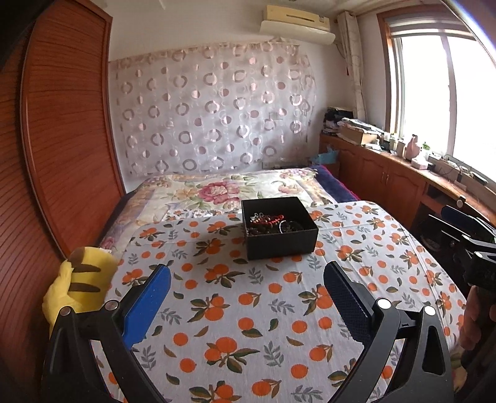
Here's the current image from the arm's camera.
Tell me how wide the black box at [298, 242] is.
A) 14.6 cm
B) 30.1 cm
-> A)
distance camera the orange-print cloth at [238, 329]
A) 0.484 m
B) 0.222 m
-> B)
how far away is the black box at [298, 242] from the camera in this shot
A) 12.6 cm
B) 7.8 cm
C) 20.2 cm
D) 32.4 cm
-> D)
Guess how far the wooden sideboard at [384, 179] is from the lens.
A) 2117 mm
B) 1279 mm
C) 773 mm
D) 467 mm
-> B)
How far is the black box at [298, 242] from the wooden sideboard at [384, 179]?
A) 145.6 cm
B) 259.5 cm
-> A)
